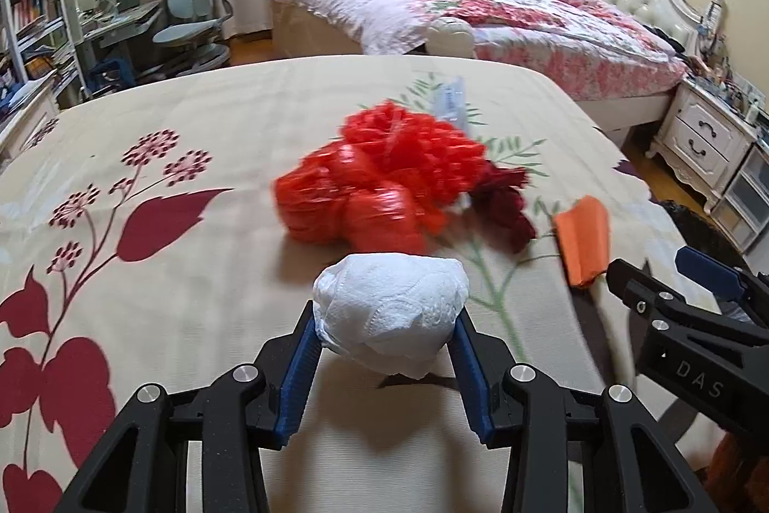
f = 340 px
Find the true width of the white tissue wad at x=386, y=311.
Somewhere near 4.2 centimeters.
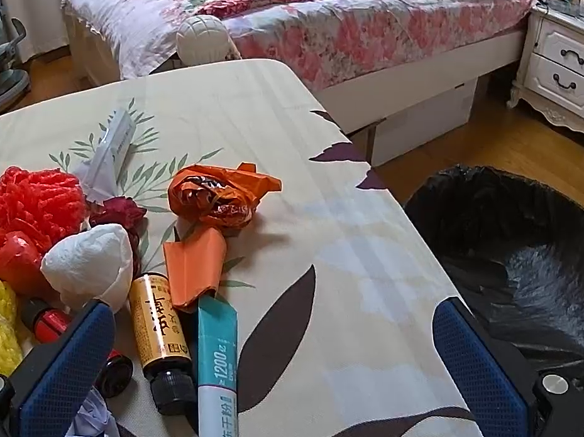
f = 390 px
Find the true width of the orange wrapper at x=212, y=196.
Somewhere near 3.6 centimeters.
